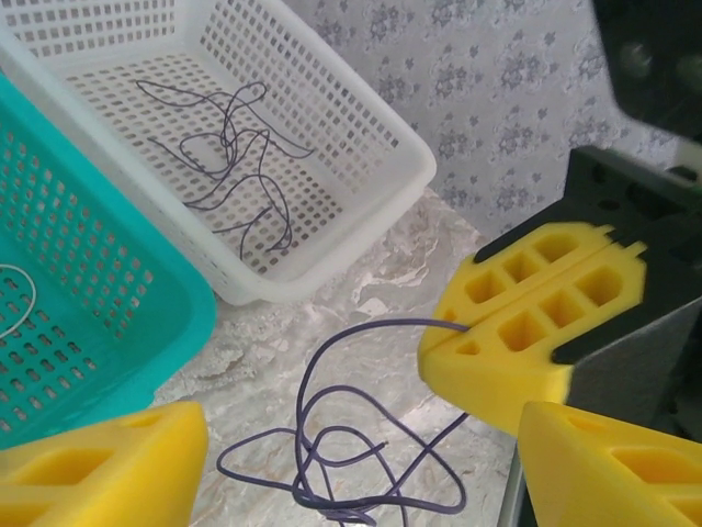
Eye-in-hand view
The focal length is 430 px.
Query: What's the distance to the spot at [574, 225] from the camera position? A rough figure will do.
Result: 13 cm
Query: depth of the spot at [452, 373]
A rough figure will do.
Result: 12 cm
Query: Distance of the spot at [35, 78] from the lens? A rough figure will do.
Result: 26 cm
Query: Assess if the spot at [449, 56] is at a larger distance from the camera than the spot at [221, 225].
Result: yes
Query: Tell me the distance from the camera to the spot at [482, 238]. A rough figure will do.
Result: 59 cm
